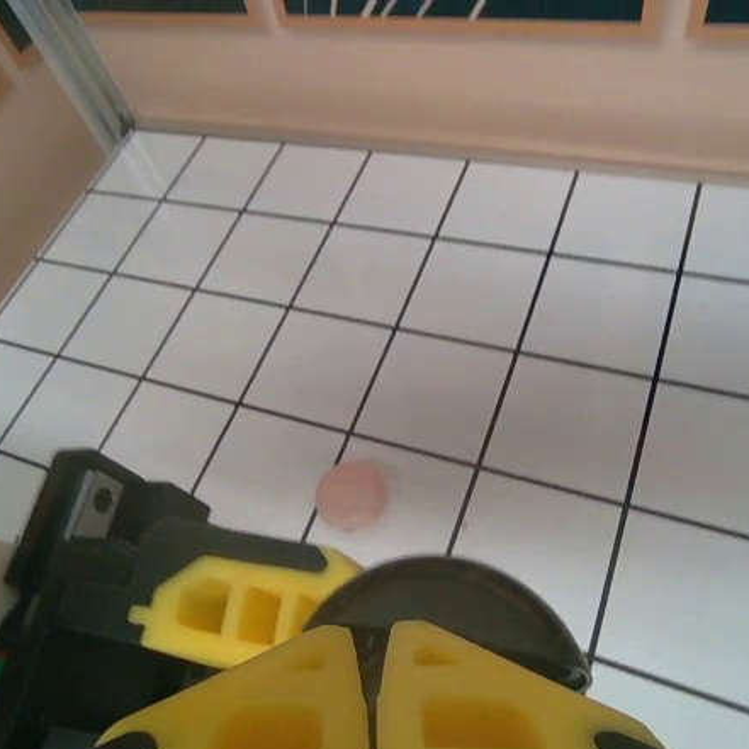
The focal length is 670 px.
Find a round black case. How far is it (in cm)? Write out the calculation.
Position in the image: (493, 598)
Endpoints: (344, 584), (573, 637)
Apparent span = sqrt((573 - 344)^2 + (637 - 584)^2) = 235 px
True span: about 3.8 cm
Distance = focal length * true span / apparent span = 670 * 3.8 / 235 = 10.8 cm
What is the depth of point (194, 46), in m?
0.684
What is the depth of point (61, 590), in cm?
14.2
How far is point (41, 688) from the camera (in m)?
0.134
